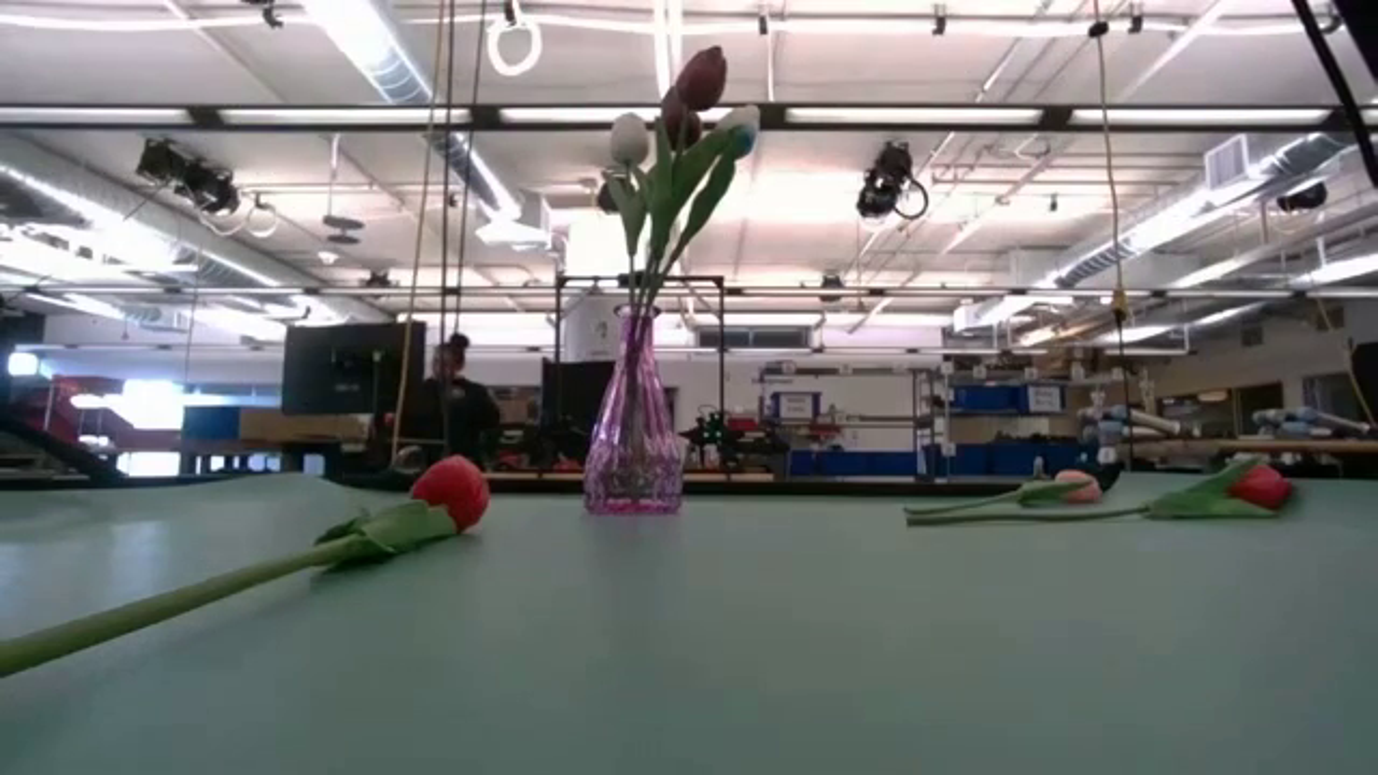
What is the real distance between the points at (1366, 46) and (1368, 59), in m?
0.007
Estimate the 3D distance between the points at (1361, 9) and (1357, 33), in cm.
1.2
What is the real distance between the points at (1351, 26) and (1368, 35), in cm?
0.9
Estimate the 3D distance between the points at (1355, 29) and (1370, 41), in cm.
1.0
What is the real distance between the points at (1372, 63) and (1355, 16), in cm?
2.6
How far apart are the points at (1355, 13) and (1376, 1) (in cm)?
1.0
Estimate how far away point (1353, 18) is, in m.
0.37
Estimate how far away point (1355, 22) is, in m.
0.37
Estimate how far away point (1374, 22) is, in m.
0.36
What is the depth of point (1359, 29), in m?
0.37
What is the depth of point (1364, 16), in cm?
36.2
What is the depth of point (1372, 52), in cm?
36.6
